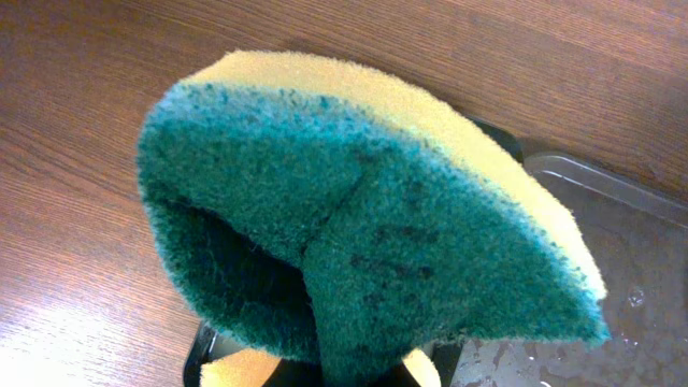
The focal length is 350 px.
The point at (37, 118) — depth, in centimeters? 29.8
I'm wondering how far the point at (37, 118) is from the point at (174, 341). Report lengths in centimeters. 22.5
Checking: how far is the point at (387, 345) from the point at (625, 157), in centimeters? 36.7
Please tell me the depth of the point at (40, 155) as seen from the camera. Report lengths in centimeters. 29.4
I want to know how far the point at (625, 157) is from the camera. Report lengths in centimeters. 32.3
